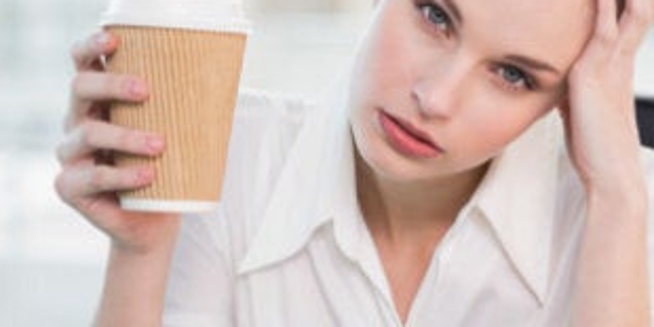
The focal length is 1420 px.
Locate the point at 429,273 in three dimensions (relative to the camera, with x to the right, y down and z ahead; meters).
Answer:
(0.10, 0.11, 1.39)

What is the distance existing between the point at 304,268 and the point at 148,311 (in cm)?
24

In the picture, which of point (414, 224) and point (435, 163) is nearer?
point (435, 163)

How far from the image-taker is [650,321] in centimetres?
126

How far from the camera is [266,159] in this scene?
1454 mm

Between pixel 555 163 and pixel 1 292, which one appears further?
pixel 1 292

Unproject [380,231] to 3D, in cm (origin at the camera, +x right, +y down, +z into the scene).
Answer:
(5, 7, 144)

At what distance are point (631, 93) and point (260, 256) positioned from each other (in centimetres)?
39

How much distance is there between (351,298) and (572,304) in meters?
0.23

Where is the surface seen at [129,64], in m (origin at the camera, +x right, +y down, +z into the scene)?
(-0.13, -0.06, 0.91)

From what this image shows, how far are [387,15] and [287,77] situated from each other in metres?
1.45

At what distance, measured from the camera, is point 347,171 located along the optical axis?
142 centimetres

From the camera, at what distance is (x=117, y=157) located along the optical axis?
0.95 m

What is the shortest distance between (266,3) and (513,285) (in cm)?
137

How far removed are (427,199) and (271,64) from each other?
51.6 inches

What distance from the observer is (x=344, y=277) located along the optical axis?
1401mm

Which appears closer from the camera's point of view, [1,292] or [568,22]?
[568,22]

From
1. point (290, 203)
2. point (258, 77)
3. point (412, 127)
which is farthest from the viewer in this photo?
point (258, 77)

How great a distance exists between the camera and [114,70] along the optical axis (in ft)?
3.04

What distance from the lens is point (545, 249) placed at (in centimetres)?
138

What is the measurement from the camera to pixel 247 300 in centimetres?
141

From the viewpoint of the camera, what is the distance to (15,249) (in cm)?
294

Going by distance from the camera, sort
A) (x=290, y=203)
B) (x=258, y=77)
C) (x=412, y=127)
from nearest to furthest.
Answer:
(x=412, y=127), (x=290, y=203), (x=258, y=77)
